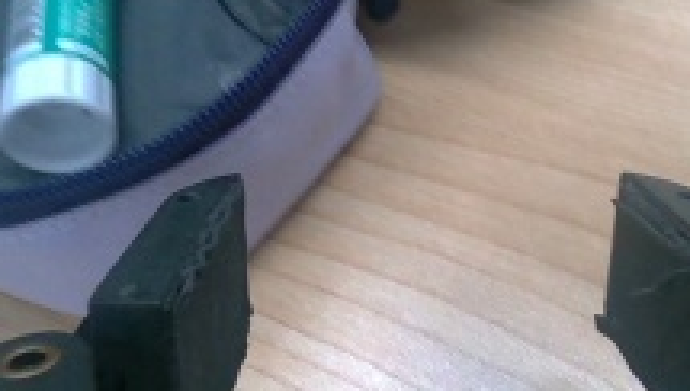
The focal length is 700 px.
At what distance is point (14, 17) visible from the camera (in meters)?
0.17

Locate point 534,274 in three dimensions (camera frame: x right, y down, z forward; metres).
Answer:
(0.040, 0.016, 0.144)

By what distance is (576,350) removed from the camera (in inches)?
5.25

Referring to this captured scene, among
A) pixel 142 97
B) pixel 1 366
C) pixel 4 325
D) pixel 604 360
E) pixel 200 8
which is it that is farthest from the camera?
pixel 200 8

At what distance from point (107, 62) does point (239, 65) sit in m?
0.03

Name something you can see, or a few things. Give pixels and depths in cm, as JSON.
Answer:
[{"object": "blue zipper", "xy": [309, 27], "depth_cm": 13.4}]

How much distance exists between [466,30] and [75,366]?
0.15m

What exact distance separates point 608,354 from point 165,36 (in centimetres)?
13.7

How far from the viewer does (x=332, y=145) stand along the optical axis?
159 mm

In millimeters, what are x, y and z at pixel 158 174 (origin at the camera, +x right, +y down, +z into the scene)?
(-32, -4, 123)

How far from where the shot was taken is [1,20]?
20.9 cm

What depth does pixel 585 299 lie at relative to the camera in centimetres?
13.9

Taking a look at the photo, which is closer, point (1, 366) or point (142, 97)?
point (1, 366)

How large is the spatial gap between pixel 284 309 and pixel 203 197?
0.198ft

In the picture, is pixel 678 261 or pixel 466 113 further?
pixel 466 113

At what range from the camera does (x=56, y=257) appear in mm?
134

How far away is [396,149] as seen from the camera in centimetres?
16.9

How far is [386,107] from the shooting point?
17.7 centimetres
